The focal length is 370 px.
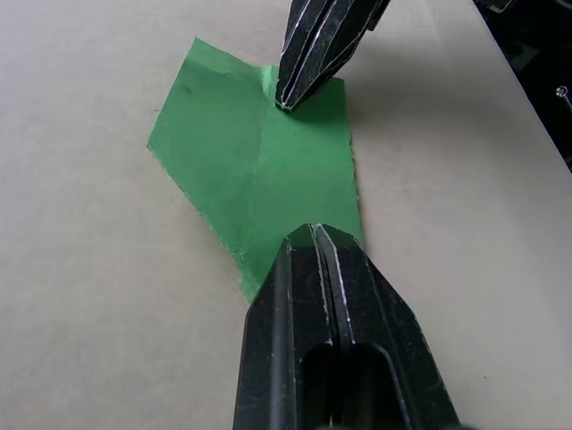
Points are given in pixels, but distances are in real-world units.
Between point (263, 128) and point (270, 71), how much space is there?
4.0cm

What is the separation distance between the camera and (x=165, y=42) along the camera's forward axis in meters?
0.162

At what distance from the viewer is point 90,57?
0.478ft

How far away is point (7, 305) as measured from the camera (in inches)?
3.34

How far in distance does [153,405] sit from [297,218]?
61 mm

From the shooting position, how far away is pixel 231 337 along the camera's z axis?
3.66 inches

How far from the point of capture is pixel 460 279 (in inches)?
4.78

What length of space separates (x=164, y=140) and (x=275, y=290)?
0.070 m

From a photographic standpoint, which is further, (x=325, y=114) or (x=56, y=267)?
(x=325, y=114)

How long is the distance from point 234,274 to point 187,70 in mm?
84

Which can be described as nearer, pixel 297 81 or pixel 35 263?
pixel 35 263

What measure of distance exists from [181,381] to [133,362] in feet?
0.039

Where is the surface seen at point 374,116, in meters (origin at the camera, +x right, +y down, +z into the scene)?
(0.040, -0.045, 0.166)

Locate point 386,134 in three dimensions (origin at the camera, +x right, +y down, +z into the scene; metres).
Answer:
(0.044, -0.035, 0.161)

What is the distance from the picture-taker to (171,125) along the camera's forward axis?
11.9 cm

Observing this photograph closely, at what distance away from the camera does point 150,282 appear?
0.317 ft

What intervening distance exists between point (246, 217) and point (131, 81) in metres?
0.078

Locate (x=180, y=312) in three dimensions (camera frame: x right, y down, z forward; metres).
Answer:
(-0.027, 0.025, 0.094)

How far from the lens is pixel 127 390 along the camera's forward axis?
8.1cm

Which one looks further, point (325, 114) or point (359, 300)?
point (325, 114)

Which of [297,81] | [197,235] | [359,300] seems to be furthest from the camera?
[297,81]

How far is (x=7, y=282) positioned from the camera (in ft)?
0.288

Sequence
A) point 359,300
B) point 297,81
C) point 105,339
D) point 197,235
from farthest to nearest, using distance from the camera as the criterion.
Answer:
point 297,81 → point 197,235 → point 105,339 → point 359,300
